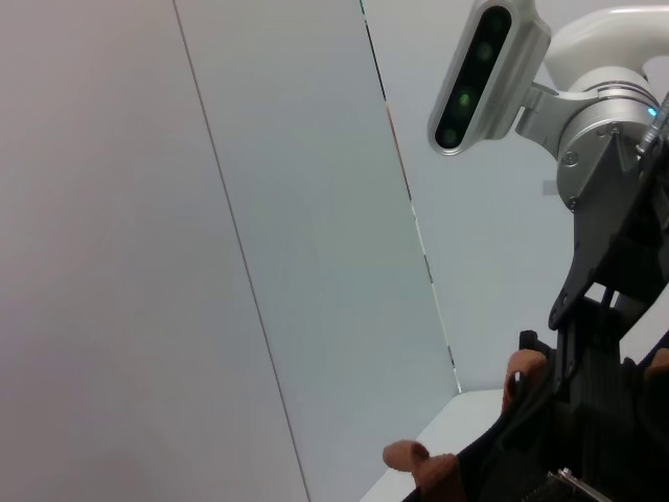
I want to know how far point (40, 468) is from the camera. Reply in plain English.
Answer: The camera is separated from point (40, 468) by 17 in.
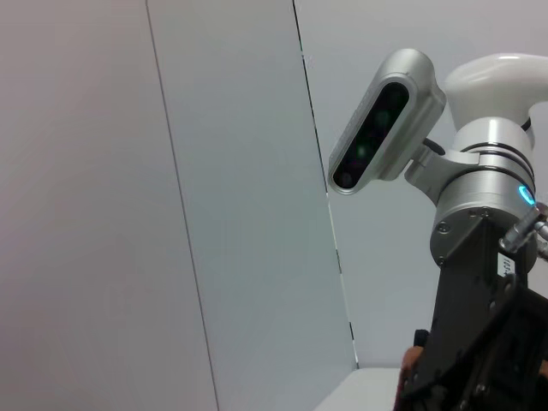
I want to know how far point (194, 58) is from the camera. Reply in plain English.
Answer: The camera is separated from point (194, 58) by 27 in.
